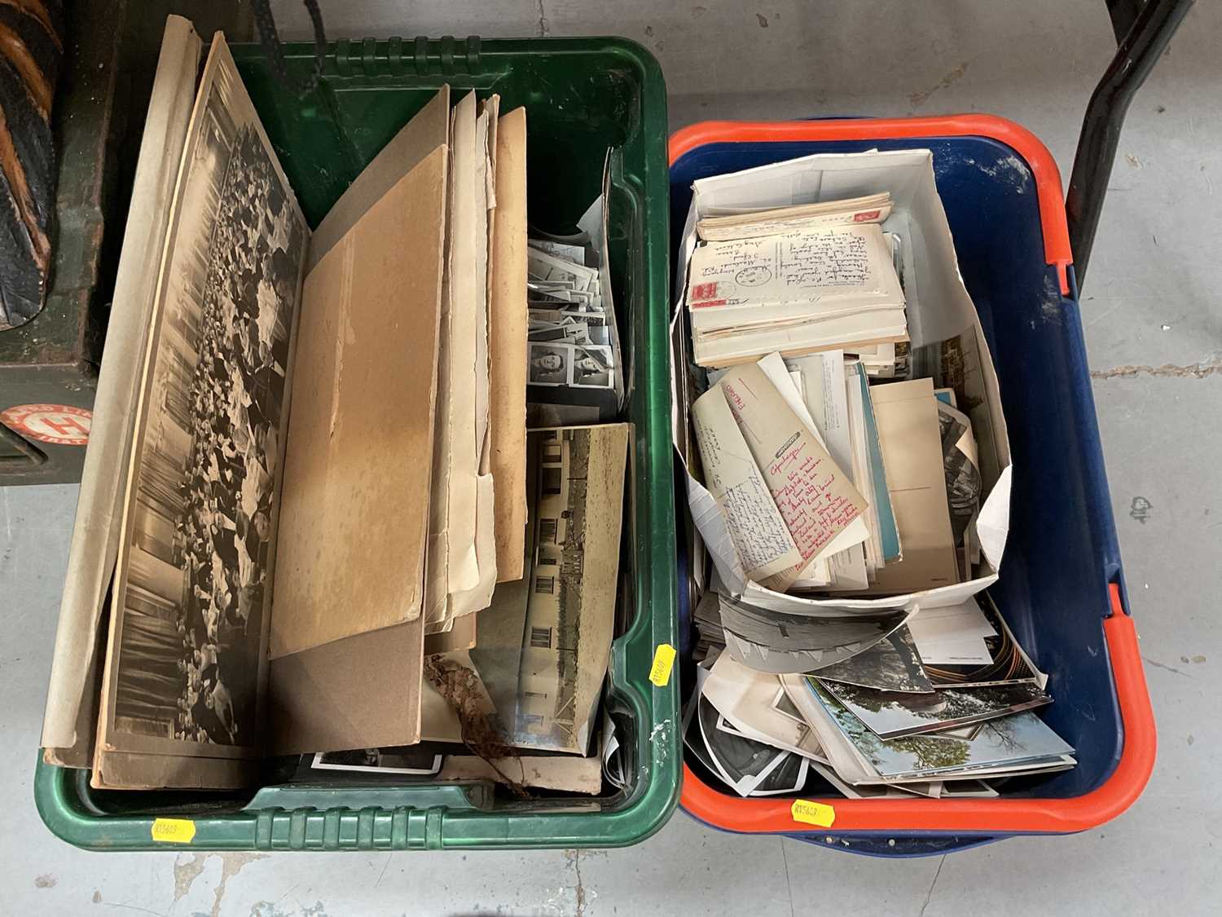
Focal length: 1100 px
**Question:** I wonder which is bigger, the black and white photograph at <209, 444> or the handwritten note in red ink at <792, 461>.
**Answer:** The black and white photograph

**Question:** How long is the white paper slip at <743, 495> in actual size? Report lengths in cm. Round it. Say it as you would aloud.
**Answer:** Fourteen centimetres

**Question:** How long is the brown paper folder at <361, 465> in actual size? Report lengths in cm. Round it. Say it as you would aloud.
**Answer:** Forty centimetres

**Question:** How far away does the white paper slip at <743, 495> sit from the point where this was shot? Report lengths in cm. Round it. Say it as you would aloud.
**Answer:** Seventy-six centimetres

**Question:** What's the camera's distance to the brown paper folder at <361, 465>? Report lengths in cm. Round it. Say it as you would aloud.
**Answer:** Sixty-seven centimetres

